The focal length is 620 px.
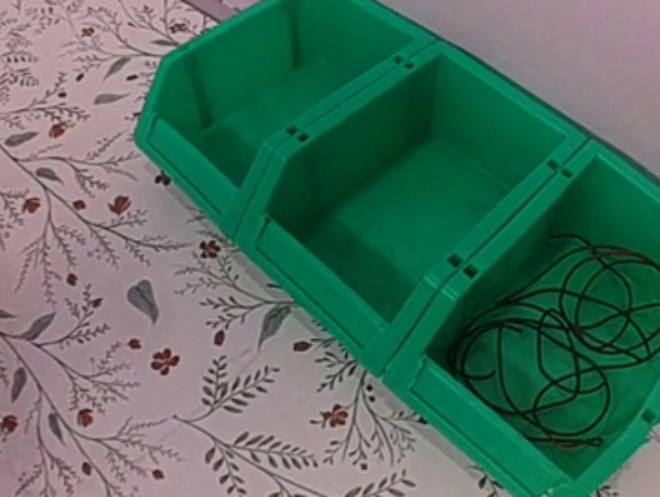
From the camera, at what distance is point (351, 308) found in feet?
1.080

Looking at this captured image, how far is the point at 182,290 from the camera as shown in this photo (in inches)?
15.30

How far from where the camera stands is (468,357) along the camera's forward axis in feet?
1.155

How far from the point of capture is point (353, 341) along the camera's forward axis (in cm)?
32.8

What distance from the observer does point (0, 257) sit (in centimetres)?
40.6

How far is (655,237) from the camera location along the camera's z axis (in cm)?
32.9

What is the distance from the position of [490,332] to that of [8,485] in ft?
1.005

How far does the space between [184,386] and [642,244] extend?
0.285m

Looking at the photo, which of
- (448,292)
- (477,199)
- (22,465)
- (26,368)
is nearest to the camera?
(448,292)

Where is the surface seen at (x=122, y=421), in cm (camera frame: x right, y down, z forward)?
(-12.3, 10.1, 34.3)

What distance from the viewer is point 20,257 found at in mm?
405

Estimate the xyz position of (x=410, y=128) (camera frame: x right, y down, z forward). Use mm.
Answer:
(54, -82, 418)

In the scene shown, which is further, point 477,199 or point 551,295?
point 477,199

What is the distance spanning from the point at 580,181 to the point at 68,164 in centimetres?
36.8

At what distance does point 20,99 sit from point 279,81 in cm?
23.4

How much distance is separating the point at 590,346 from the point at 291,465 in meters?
0.189

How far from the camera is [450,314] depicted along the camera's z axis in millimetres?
297

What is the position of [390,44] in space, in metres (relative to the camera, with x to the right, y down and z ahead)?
(0.040, -0.142, 0.416)

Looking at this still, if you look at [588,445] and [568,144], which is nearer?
[588,445]

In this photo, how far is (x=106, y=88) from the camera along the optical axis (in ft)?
1.618

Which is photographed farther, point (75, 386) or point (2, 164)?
point (2, 164)

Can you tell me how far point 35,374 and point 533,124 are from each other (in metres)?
0.347

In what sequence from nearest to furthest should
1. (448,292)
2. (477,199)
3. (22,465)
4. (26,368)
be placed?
(448,292), (22,465), (26,368), (477,199)
